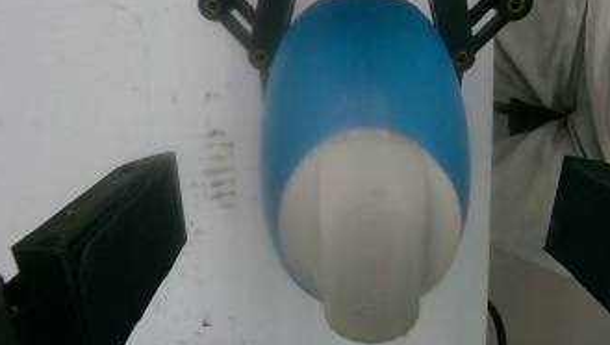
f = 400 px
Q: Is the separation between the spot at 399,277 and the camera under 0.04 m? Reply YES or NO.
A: NO
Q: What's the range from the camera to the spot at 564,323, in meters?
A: 1.005
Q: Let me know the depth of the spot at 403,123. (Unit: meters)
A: 0.078
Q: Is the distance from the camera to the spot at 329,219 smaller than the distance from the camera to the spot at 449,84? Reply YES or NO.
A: YES
